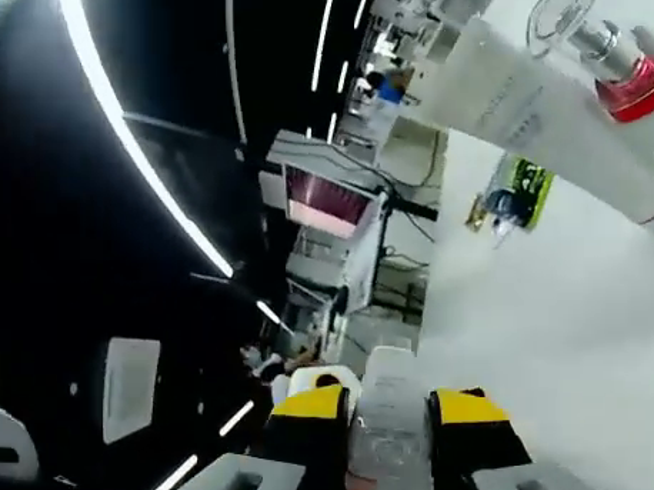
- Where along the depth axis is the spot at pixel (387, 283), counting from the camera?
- around 82.8 inches
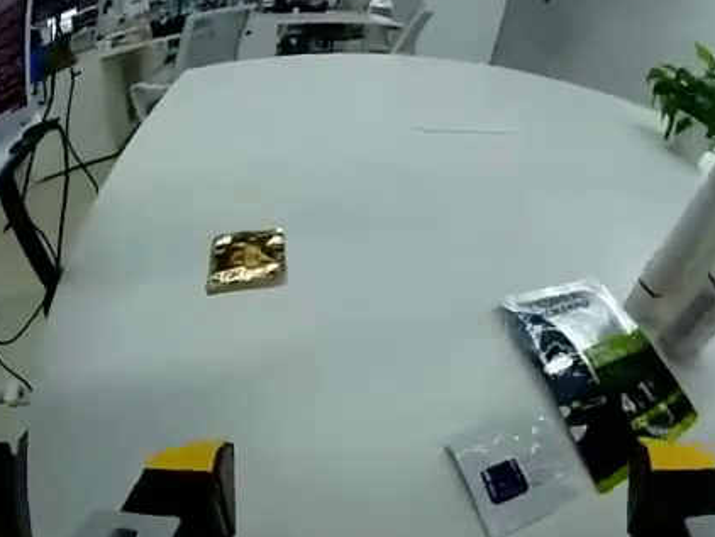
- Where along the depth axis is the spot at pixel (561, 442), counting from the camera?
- around 6.7 inches
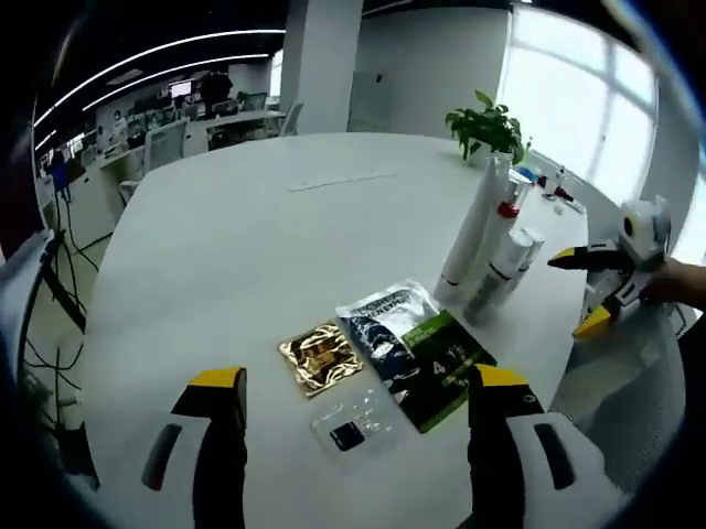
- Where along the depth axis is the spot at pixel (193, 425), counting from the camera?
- around 5.2 inches
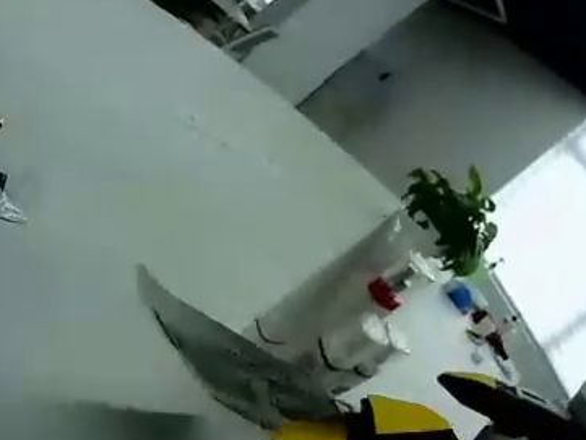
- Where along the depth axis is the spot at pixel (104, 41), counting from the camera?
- around 18.2 inches
